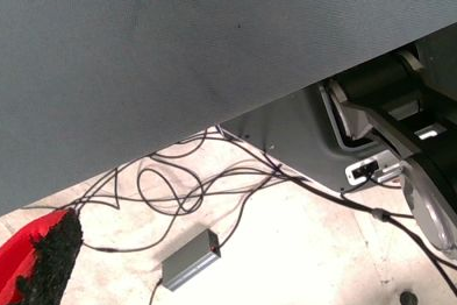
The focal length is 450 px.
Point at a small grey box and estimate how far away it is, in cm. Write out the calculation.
Position in the image: (201, 249)
Edge pixels: (181, 248), (198, 271)
Apparent span = √((198 - 181)² + (271 - 248)²) = 29 px
True span ≈ 9.5 cm
Depth = focal length × true span / apparent span = 450 × 9.5 / 29 = 147.4 cm
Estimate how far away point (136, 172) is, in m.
1.310
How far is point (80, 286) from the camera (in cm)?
151.1
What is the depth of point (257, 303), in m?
1.693
